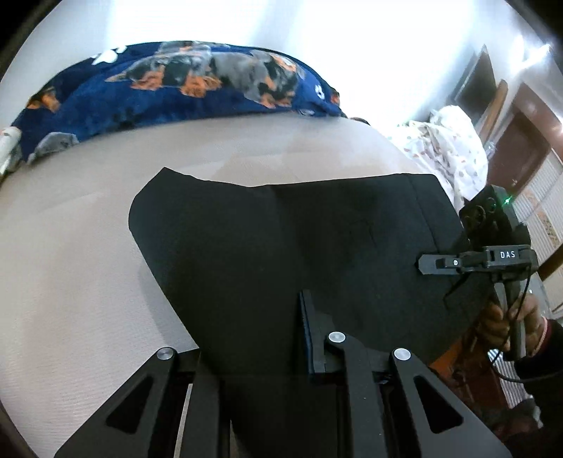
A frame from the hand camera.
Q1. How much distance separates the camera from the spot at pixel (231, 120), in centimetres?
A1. That's 40.3 cm.

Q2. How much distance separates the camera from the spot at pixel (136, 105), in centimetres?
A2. That's 27.3 cm.

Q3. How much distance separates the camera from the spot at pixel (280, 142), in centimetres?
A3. That's 39.2 cm.

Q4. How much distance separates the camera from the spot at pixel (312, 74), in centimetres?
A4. That's 48.9 cm.

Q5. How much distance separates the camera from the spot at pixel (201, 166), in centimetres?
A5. That's 28.6 cm.

